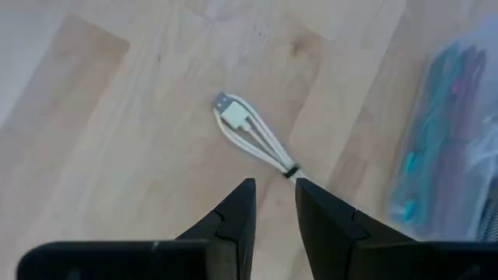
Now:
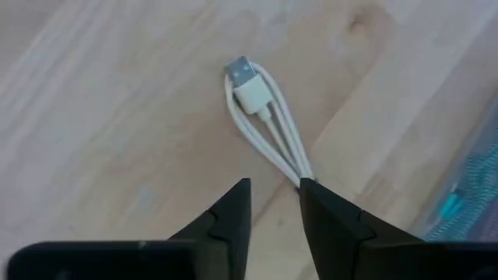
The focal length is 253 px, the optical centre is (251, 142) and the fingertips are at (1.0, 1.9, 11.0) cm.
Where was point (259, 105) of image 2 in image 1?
[240, 121]
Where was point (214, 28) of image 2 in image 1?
[199, 78]
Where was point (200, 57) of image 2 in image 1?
[194, 100]
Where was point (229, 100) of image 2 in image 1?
[220, 123]
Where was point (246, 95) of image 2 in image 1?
[229, 116]
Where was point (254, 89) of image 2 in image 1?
[233, 111]
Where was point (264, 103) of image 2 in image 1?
[244, 119]
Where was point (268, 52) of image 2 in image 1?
[239, 85]
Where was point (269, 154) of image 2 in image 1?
[257, 153]
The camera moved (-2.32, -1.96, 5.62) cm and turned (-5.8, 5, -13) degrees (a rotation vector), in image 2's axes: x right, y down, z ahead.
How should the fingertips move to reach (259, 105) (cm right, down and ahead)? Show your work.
Match in image 1: (240, 121)
Lens distortion: small
With the camera's turn undone = (240, 121) rotated by (5.8, -5, 13) degrees = (226, 90)
Disparity in x = 226 - 259 = -33 px
Pixels from centre = 226 - 251 = -25 px
Depth = (focal length * move right - pixels from centre * move ahead) / disparity = (253 * (-2.32) - (-25) * 5.62) / (-33) = (-586.96 - (-140.5)) / (-33) = -446.46 / (-33) = 13.5 cm
Right of the camera = (x - centre x) * depth / focal length = (259 - 251) * 13.5 / 253 = 0.4 cm
Down from the camera = (y - centre y) * depth / focal length = (105 - 142) * 13.5 / 253 = -2.0 cm
Offset = (right, down, depth) - fingertips = (0.4, -2.0, 13.5) - (1.0, 1.9, 11.0) = (-0.6, -3.9, 2.5) cm
Would the fingertips close on that exact spot? no
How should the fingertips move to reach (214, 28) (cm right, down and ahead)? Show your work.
Match in image 1: (199, 78)
Lens distortion: small
With the camera's turn undone = (199, 78) rotated by (5.8, -5, 13) degrees = (193, 35)
Disparity in x = 193 - 214 = -21 px
Pixels from centre = 193 - 251 = -58 px
Depth = (focal length * move right - pixels from centre * move ahead) / disparity = (253 * (-2.32) - (-58) * 5.62) / (-21) = (-586.96 - (-325.96)) / (-21) = -261 / (-21) = 12.4 cm
Right of the camera = (x - centre x) * depth / focal length = (214 - 251) * 12.4 / 253 = -1.8 cm
Down from the camera = (y - centre y) * depth / focal length = (28 - 142) * 12.4 / 253 = -5.6 cm
Offset = (right, down, depth) - fingertips = (-1.8, -5.6, 12.4) - (1.0, 1.9, 11.0) = (-2.8, -7.5, 1.4) cm
Would the fingertips close on that exact spot? no
